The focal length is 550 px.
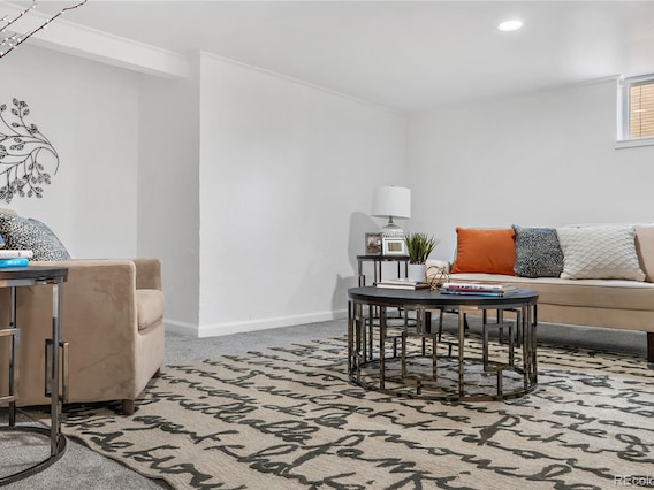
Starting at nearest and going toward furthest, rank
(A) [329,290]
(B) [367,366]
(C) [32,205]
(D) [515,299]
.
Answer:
(D) [515,299] → (B) [367,366] → (C) [32,205] → (A) [329,290]

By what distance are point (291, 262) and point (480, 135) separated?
2.40 m

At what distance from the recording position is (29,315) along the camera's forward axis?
200 centimetres

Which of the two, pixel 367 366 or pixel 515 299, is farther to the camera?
pixel 367 366

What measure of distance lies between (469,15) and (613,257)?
1875 millimetres

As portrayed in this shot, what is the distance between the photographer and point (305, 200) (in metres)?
4.96

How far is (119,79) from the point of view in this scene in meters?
4.55

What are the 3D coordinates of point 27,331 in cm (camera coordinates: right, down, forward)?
(-110, 32, 201)

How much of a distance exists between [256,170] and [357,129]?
1447 millimetres

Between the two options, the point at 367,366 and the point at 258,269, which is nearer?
the point at 367,366

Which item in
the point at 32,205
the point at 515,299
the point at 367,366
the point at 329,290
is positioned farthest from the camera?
the point at 329,290

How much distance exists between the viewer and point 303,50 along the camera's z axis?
413 cm

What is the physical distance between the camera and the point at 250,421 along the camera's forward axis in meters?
2.06

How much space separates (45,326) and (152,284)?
87 centimetres

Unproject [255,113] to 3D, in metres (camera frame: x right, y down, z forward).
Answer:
(-0.59, -1.09, 4.53)

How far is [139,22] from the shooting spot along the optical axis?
3.61 metres

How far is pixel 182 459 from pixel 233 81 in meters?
3.36

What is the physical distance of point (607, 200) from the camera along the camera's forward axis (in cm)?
487

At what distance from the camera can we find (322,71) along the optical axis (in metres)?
4.66

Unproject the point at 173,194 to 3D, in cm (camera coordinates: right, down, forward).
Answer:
(-122, -40, 436)

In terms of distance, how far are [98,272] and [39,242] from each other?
53 cm

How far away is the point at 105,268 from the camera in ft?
6.80

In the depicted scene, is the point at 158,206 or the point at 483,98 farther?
the point at 483,98
